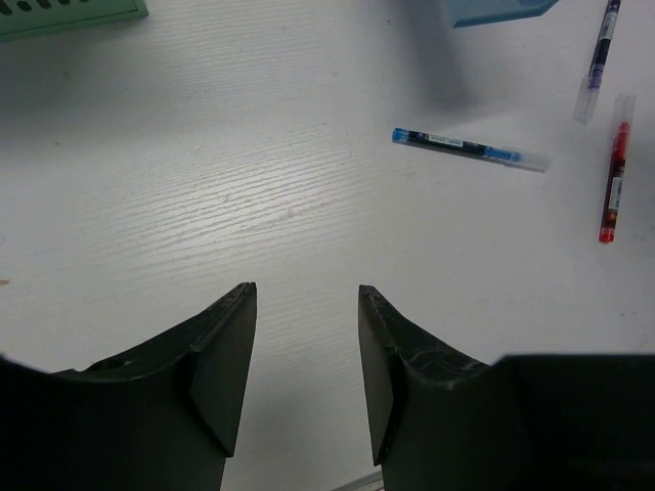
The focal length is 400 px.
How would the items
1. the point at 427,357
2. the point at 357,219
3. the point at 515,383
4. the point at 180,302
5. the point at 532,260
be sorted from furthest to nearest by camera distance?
the point at 532,260 > the point at 357,219 > the point at 180,302 > the point at 427,357 > the point at 515,383

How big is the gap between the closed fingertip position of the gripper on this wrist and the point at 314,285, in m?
0.154

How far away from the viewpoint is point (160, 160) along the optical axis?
0.294 m

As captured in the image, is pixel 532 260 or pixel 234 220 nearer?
pixel 234 220

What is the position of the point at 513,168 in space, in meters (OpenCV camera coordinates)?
(0.166, -0.070, 0.344)

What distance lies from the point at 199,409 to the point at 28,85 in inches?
12.17

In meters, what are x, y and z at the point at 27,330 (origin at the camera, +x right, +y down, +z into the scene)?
(-0.196, 0.055, 0.266)

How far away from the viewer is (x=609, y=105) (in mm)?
369

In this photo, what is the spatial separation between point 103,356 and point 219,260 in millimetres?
101

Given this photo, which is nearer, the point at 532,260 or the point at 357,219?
the point at 357,219

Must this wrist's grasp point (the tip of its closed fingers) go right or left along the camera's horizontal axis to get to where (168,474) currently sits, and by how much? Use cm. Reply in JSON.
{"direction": "left", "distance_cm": 2.3}

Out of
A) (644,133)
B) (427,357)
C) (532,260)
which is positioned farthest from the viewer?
(644,133)

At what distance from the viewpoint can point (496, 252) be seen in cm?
33.2

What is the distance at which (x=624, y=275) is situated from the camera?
0.351 m

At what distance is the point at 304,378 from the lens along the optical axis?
0.294m

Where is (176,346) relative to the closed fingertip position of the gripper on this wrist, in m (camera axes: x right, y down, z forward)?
(-0.026, 0.004, -0.062)

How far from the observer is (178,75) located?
0.303m

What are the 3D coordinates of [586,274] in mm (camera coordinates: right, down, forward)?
(231, 22, 344)

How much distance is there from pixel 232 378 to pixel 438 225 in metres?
0.249

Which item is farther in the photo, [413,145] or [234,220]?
[413,145]

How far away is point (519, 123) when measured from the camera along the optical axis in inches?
13.78

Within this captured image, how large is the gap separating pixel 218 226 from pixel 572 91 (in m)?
0.339

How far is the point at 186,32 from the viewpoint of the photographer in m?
0.308

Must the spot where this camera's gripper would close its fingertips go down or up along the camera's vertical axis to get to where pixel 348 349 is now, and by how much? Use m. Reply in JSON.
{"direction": "down", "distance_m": 0.058}

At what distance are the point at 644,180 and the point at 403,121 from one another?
0.236 m

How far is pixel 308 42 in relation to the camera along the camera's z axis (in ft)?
1.065

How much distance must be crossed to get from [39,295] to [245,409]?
16.1cm
